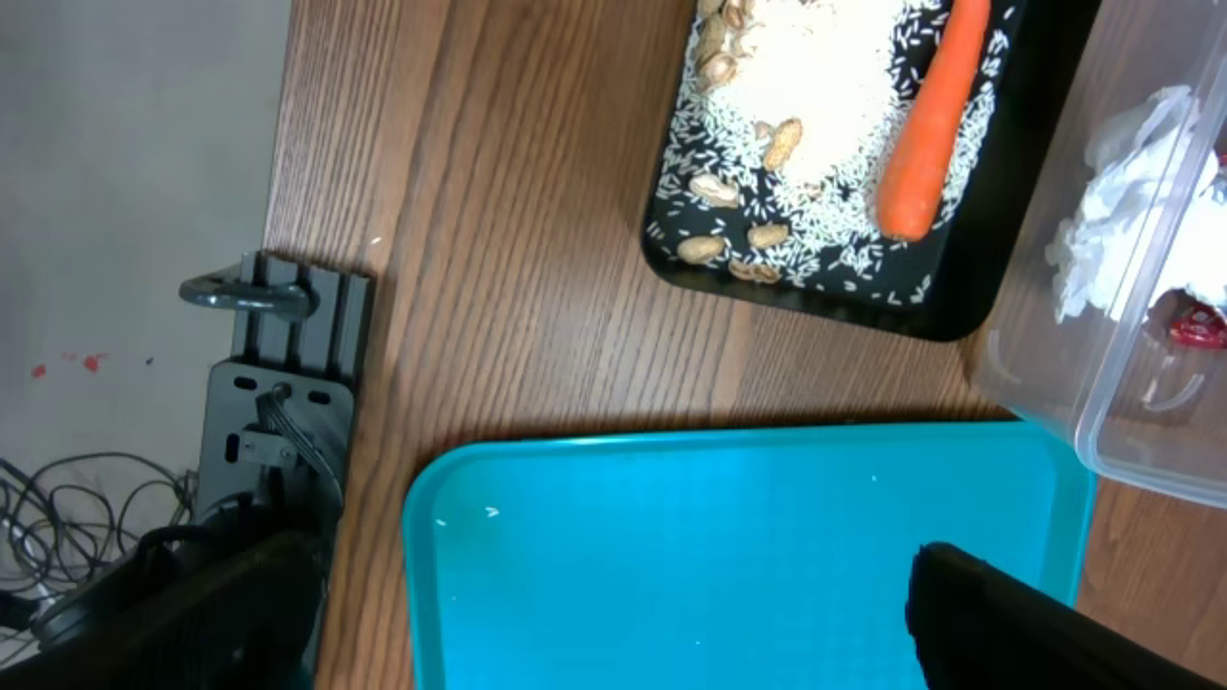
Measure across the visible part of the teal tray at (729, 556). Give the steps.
Physical size ≈ 41.7 cm
Opposite edges: (405, 555), (1082, 555)
Apparent size = 1082 − 405 = 677 px
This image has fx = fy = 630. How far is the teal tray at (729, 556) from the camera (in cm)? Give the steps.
Distance = focal length × physical size ÷ apparent size = 630 × 41.7 ÷ 677 = 38.8 cm
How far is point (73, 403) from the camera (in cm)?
111.0
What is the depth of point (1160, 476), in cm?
28.8
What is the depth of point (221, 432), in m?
0.307
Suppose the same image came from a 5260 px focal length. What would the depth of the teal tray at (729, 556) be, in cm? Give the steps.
Distance = focal length × physical size ÷ apparent size = 5260 × 41.7 ÷ 677 = 324.0 cm
